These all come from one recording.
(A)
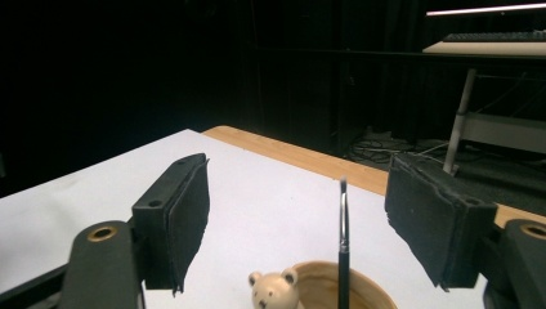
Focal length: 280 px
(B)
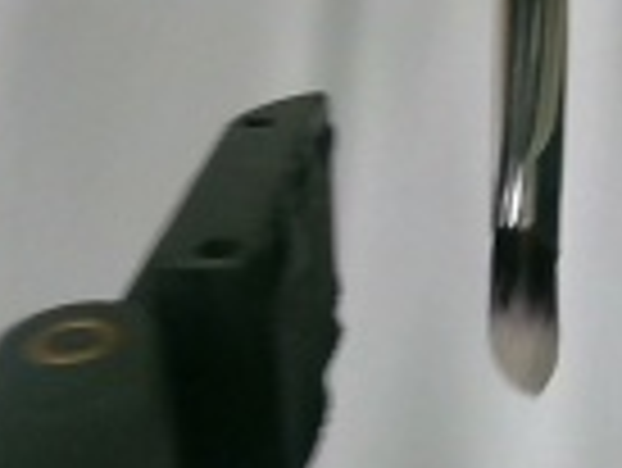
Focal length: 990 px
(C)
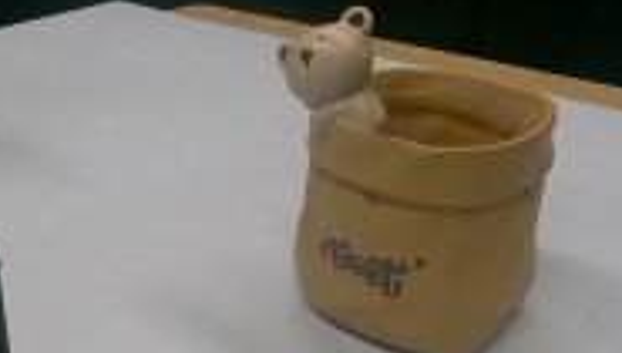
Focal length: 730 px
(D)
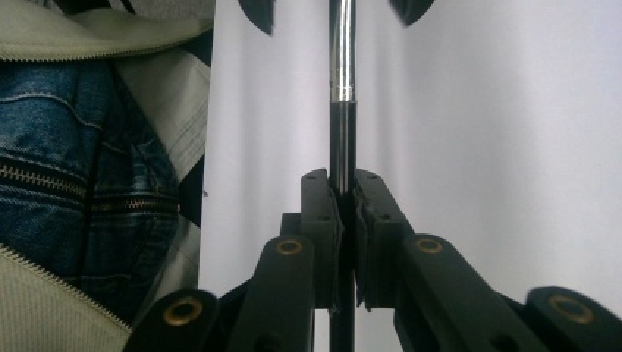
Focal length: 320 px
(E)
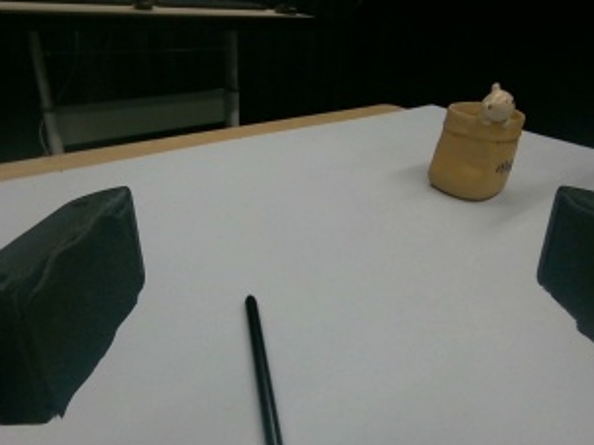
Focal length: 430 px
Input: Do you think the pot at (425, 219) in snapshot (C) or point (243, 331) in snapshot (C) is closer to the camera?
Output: pot at (425, 219) in snapshot (C)
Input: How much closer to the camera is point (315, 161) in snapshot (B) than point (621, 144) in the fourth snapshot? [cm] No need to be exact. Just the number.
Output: 7
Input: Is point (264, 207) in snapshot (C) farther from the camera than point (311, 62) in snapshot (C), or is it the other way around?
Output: point (264, 207) in snapshot (C)
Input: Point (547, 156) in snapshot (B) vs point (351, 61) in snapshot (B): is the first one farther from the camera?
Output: No
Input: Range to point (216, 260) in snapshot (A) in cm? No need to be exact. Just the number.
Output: 31
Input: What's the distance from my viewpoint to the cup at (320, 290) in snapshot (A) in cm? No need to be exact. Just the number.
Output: 21
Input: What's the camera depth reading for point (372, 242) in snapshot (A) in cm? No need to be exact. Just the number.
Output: 32
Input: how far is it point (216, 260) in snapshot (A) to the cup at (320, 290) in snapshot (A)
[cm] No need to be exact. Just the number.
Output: 14
